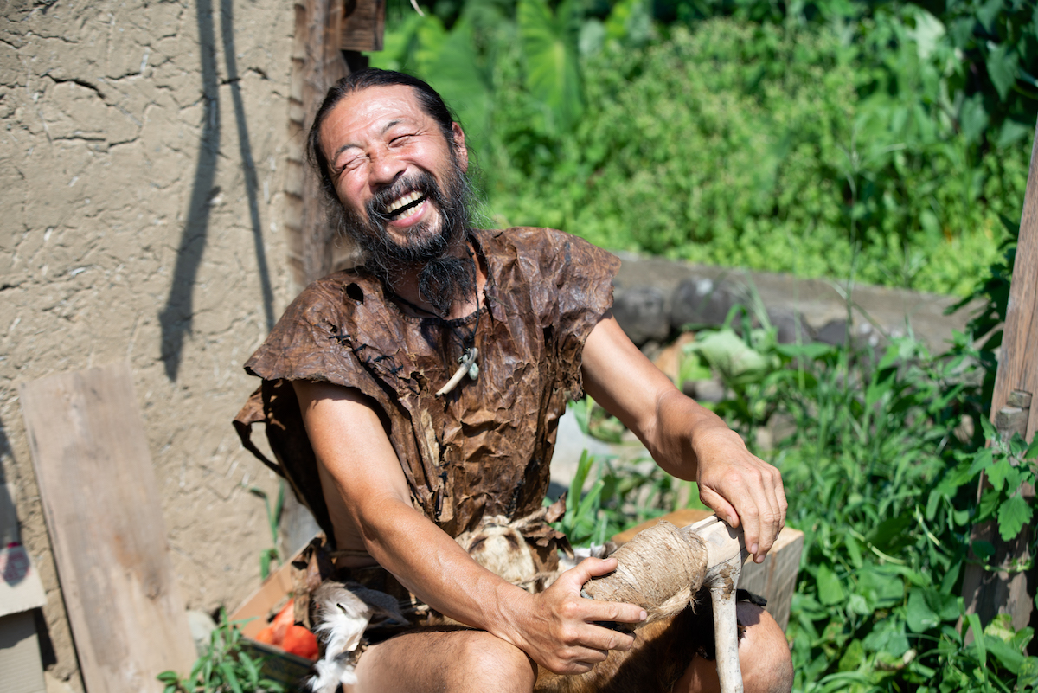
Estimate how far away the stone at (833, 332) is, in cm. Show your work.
Endpoints: (815, 332), (846, 332)
Actual span: about 15.3 cm
Apparent span = 846 - 815 = 31 px
Focal length: about 800 px
Distance from the camera = focal length * actual span / apparent span = 800 * 15.3 / 31 = 394.8 cm
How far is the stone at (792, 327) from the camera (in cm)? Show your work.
Endpoints: (767, 308), (812, 339)
Actual span: about 28.2 cm
Apparent span = sqrt((812 - 767)^2 + (339 - 308)^2) = 55 px
Distance from the camera = focal length * actual span / apparent span = 800 * 28.2 / 55 = 410.2 cm
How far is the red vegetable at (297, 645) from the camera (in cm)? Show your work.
Endpoints: (281, 643), (319, 656)
Actual span: about 12.5 cm
Apparent span = sqrt((319 - 281)^2 + (656 - 643)^2) = 40 px
Distance from the camera = focal length * actual span / apparent span = 800 * 12.5 / 40 = 250.0 cm
